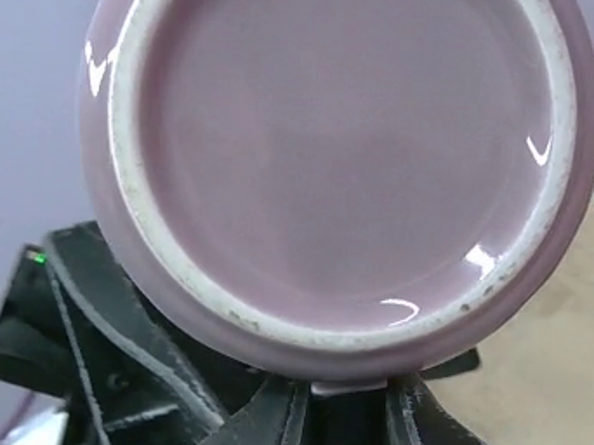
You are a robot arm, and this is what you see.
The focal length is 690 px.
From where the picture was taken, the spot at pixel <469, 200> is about 0.101 m away.
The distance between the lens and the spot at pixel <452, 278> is 0.102 m.
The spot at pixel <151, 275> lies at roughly 0.101 m from the camera.
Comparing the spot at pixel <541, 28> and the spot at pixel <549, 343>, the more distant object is the spot at pixel <549, 343>.
